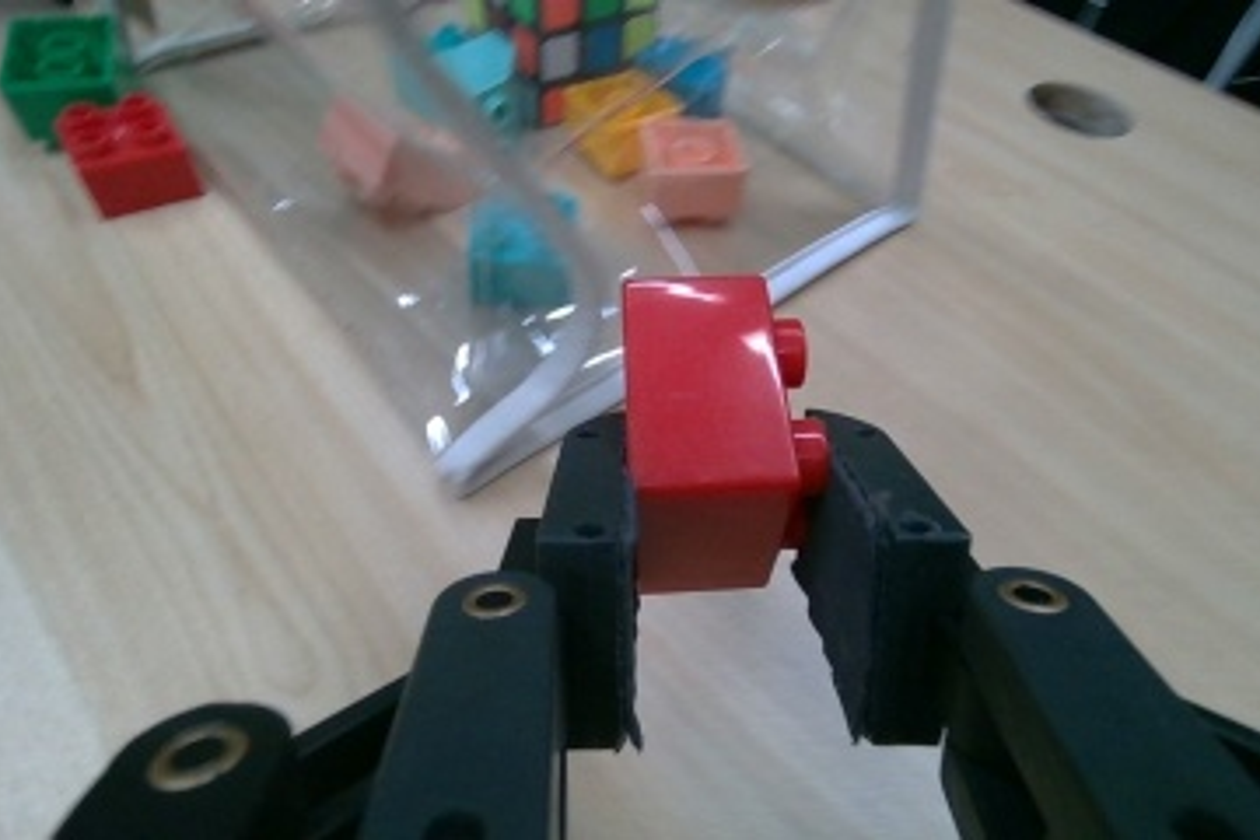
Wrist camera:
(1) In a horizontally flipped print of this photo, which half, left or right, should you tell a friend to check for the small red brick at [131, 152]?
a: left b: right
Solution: b: right
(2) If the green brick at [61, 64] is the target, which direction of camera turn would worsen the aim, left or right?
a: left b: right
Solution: b: right
